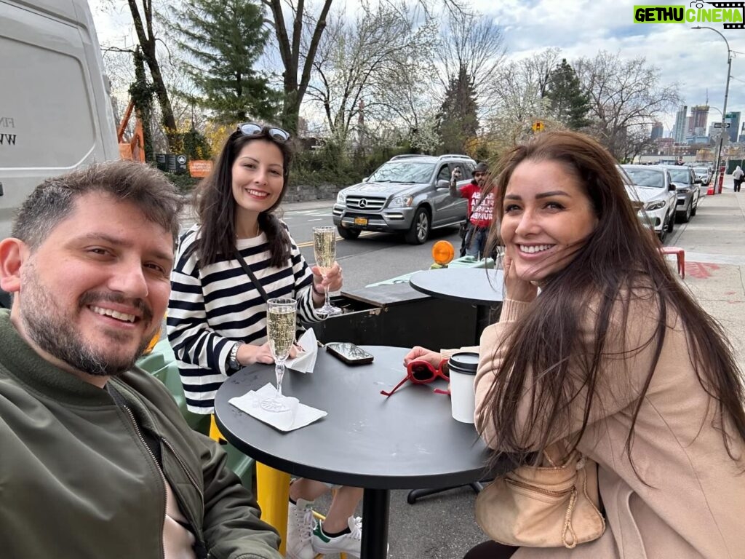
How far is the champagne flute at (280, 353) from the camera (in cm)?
159.9
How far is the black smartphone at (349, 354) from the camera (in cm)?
201.8
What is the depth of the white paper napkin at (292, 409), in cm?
150.4
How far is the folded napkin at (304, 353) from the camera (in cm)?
189.6
